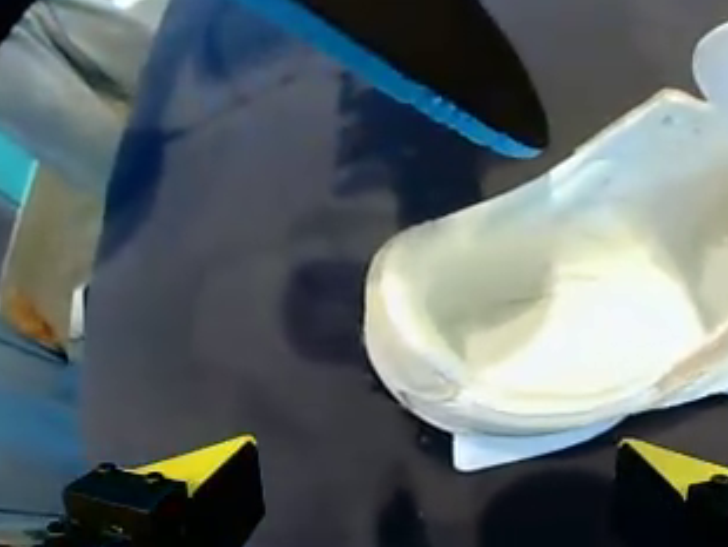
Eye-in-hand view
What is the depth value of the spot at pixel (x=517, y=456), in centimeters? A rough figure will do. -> 20 centimeters.
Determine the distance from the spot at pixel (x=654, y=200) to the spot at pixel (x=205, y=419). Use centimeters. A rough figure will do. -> About 26 centimeters, straight-line.
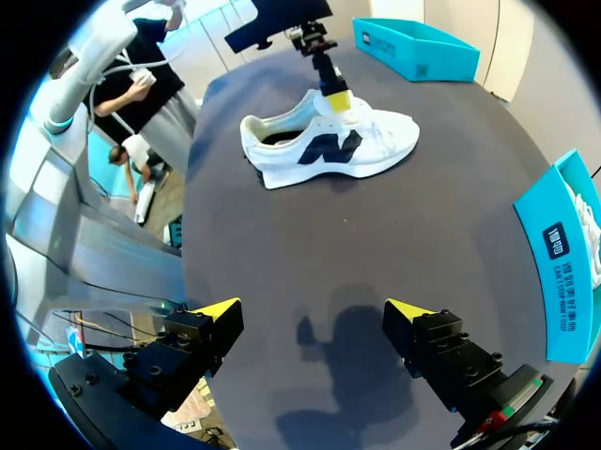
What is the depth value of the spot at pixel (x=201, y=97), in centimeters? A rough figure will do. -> 144 centimeters.
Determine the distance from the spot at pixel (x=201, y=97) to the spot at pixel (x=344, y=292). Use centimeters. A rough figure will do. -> About 222 centimeters, straight-line.
